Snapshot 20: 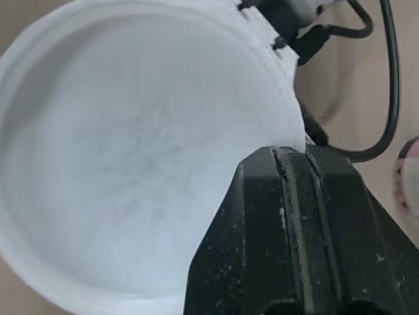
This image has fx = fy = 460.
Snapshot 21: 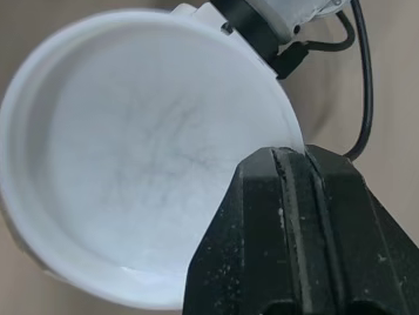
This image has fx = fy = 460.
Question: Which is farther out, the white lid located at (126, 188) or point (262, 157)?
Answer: white lid located at (126, 188)

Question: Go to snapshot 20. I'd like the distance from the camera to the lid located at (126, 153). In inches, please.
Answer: 4.5

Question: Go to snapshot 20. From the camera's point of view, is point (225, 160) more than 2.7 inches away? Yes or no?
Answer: yes

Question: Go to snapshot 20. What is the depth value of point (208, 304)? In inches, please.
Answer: 2.4

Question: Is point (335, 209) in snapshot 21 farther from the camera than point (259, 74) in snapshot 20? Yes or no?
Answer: no

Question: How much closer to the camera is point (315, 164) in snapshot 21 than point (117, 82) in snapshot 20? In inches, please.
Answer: 1.1

